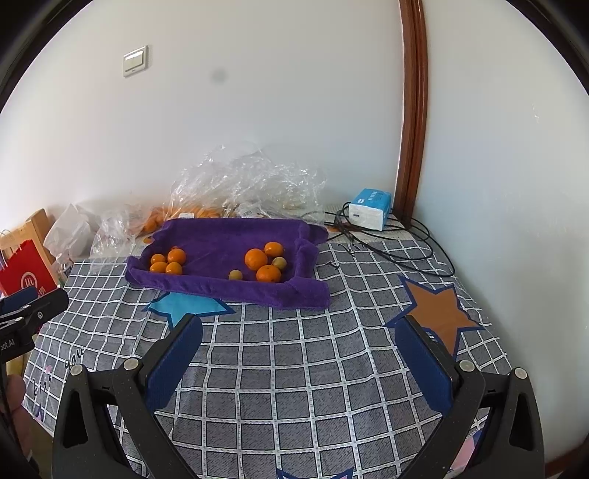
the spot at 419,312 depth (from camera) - 32 cm
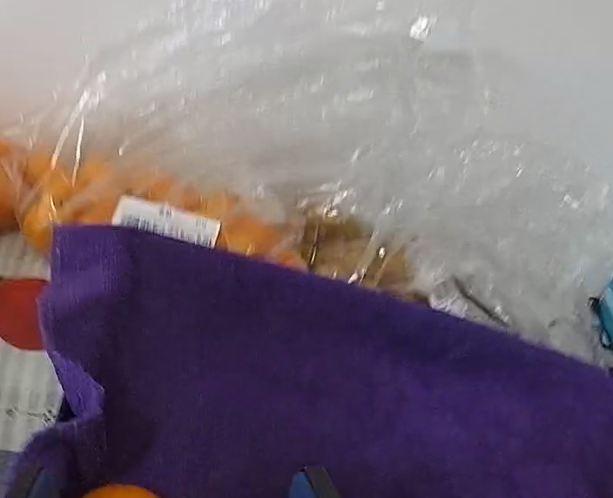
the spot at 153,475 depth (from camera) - 18 cm
